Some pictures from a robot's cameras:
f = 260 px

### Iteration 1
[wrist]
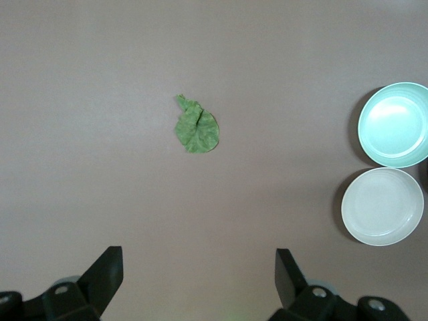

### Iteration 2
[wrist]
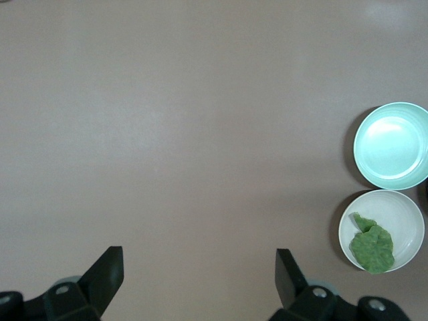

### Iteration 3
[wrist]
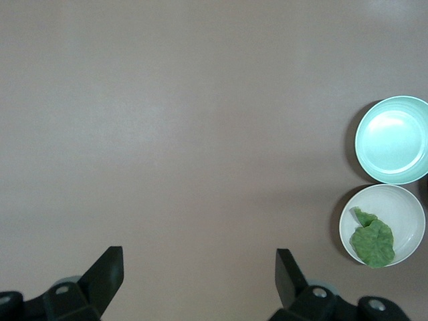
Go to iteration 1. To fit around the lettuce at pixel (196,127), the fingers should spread 0.099 meters.
